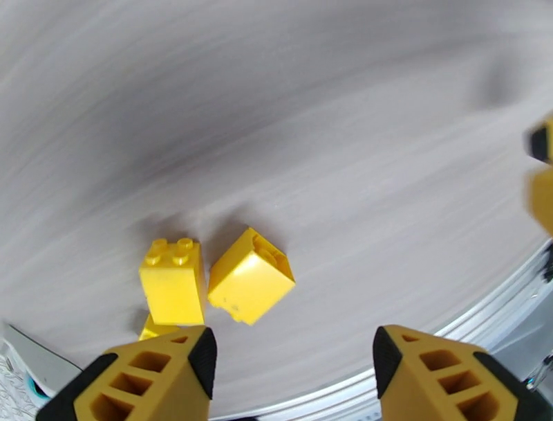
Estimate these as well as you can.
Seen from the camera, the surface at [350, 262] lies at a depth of 18.6cm.
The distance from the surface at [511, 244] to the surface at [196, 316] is 28.6cm.
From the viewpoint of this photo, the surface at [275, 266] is 14.8cm away.
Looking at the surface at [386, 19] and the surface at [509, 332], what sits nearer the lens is the surface at [386, 19].
